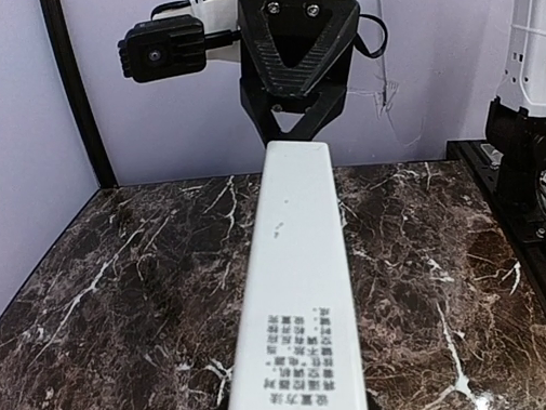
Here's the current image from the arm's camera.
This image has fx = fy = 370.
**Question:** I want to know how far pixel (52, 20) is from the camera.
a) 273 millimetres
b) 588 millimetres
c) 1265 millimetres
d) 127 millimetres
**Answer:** b) 588 millimetres

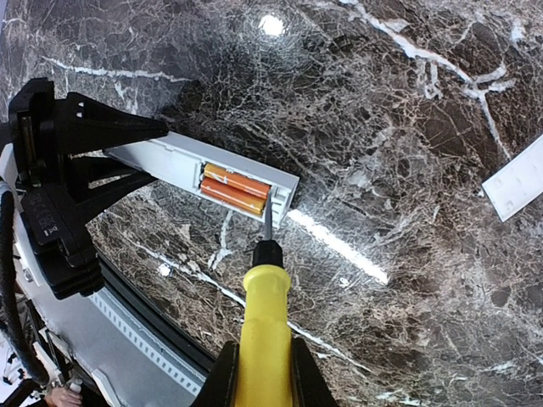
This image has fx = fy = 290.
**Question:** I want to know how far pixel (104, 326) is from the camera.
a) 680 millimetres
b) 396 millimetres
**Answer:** b) 396 millimetres

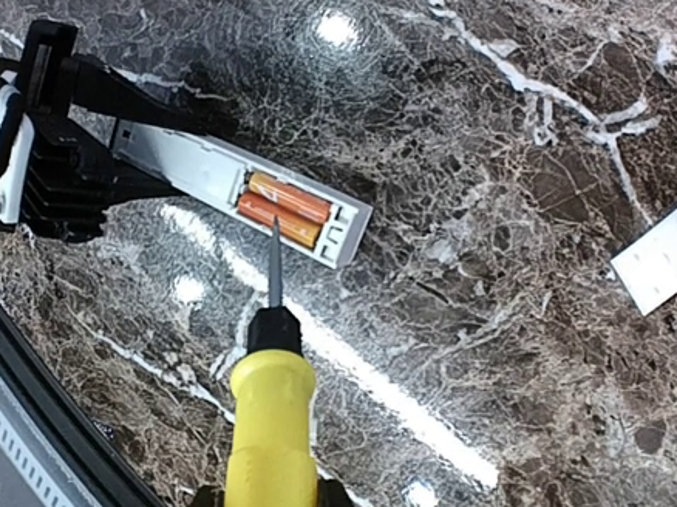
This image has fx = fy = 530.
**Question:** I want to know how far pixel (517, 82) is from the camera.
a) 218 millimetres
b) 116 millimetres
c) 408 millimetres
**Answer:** a) 218 millimetres

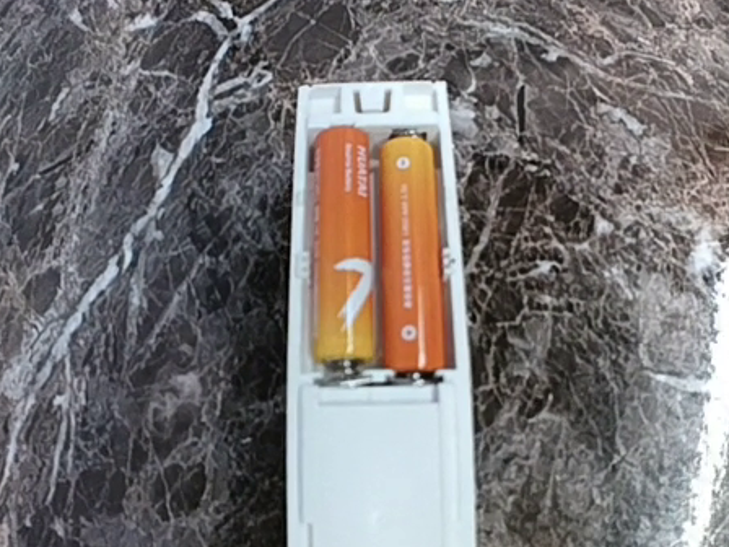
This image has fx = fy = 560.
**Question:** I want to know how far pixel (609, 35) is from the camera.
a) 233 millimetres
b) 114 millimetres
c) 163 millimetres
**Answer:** c) 163 millimetres

